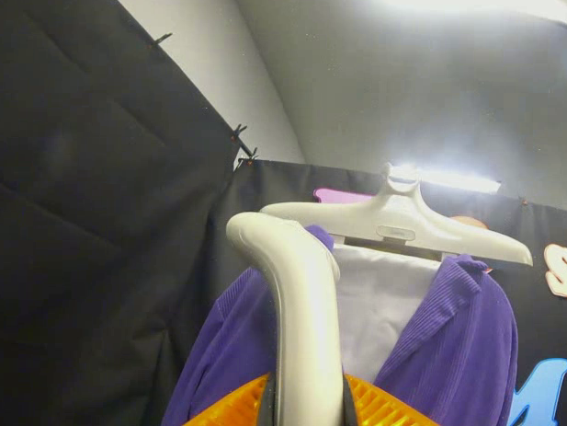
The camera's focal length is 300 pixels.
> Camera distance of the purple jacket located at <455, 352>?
22.1 cm
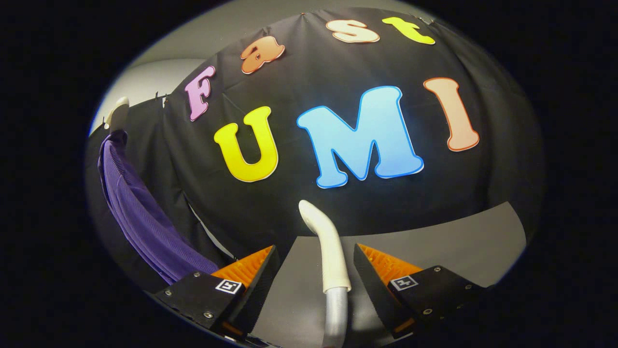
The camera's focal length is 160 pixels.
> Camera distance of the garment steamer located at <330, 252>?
21.0 cm
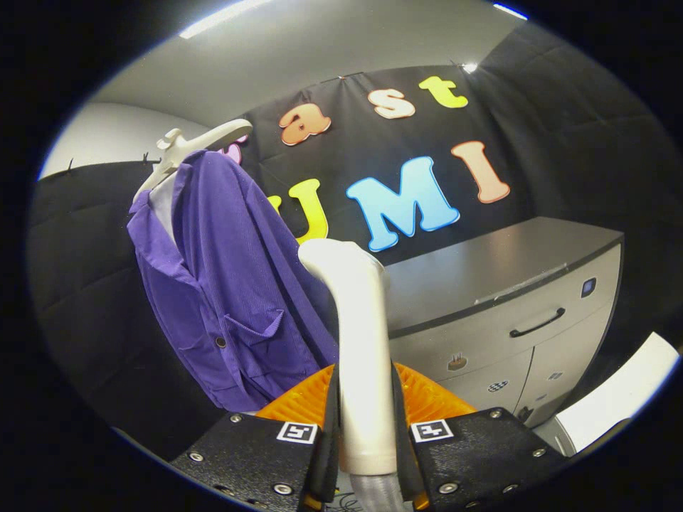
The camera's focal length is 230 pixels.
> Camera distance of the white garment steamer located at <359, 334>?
12.3 cm
